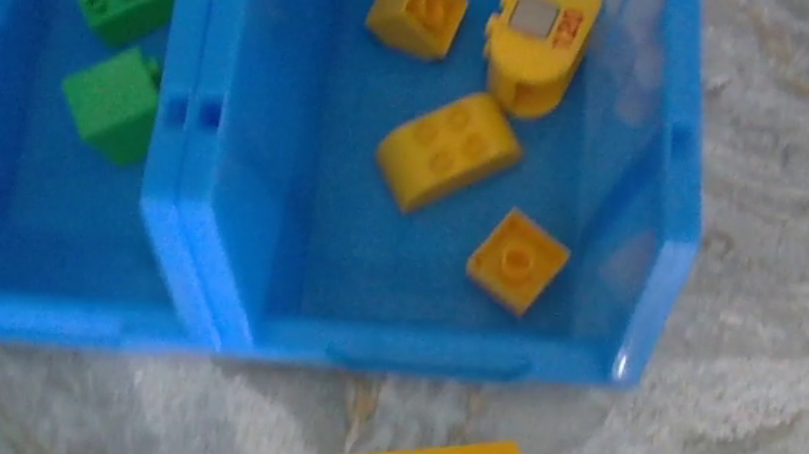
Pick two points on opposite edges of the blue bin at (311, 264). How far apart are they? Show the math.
Real span ≈ 15.0 cm
Edge pixels: (184, 162), (698, 162)
Span in the image = 698 - 184 = 514 px
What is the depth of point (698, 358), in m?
0.277
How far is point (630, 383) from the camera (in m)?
0.220
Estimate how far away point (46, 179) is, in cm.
30.4
